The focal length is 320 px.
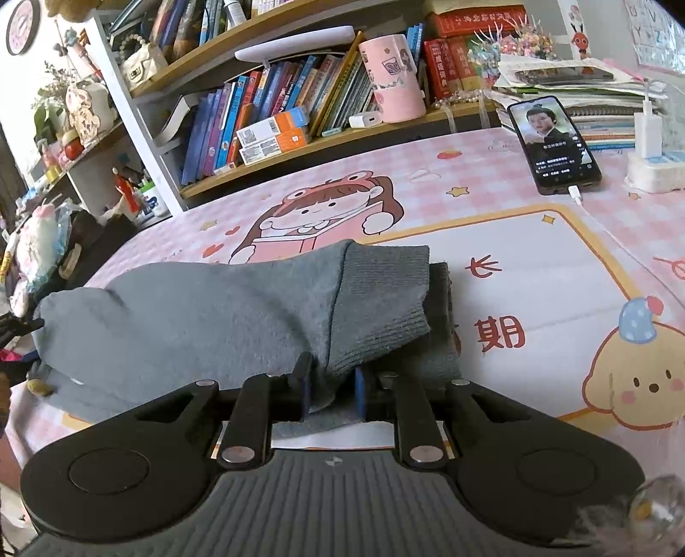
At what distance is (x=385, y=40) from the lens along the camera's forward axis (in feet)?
1.370

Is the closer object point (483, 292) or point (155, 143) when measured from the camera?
point (483, 292)

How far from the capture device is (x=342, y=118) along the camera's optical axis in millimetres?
589

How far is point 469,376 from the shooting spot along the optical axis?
15.0 cm

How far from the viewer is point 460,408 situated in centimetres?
7.4

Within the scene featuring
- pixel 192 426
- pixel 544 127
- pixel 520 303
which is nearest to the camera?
pixel 192 426

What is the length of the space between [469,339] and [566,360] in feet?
0.194

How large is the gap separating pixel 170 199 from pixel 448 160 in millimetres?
609

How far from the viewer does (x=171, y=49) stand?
0.512 metres

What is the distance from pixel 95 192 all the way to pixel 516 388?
3.860 feet

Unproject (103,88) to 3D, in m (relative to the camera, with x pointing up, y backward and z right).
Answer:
(0.485, -0.522, -0.559)

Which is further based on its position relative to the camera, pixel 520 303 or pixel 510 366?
pixel 520 303

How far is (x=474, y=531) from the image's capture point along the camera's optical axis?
35 mm

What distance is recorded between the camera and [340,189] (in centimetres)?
43.3

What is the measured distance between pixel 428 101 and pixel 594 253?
0.479 meters

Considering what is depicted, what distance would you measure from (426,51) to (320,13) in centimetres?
23.3

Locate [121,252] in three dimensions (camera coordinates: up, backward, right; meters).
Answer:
(0.084, -0.669, -0.519)

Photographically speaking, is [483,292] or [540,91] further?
[540,91]

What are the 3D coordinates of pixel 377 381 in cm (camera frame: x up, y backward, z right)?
(-3.1, -10.0, 1.5)

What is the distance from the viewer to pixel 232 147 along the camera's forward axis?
25.97 inches

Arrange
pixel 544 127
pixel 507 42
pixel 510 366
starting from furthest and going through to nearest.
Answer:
pixel 507 42 → pixel 544 127 → pixel 510 366

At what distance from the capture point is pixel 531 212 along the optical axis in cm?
24.1

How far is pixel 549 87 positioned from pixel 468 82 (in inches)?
11.74
